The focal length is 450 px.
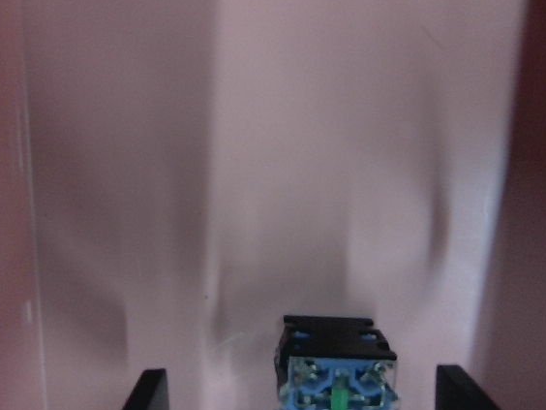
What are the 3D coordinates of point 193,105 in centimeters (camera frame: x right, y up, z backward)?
(-2.6, 3.2, -14.5)

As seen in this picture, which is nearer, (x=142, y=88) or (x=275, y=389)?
(x=142, y=88)

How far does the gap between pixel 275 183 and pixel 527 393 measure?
127 mm

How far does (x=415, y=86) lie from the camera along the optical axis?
0.486 ft

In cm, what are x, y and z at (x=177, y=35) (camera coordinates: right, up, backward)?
(-3.0, 5.3, -14.0)

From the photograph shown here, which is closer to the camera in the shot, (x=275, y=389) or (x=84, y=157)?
(x=84, y=157)

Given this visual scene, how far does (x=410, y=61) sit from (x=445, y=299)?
0.084 meters

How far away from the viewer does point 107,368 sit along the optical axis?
0.159 meters

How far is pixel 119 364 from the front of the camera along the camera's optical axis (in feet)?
0.521

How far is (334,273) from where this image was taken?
0.520 ft

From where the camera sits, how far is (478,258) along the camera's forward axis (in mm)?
161

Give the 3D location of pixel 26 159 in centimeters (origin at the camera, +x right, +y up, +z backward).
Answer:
(-8.0, 1.5, -14.4)

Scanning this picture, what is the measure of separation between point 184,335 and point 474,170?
0.116 meters

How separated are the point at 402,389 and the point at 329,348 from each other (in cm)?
5.0

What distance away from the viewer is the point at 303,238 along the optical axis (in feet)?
0.510

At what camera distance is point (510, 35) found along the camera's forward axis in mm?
147

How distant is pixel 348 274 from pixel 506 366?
72mm

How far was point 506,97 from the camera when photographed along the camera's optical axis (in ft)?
0.494

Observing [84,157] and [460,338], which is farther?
[460,338]

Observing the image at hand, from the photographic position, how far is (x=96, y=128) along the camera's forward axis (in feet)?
0.471

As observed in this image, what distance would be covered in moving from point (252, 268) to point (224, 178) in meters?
0.033
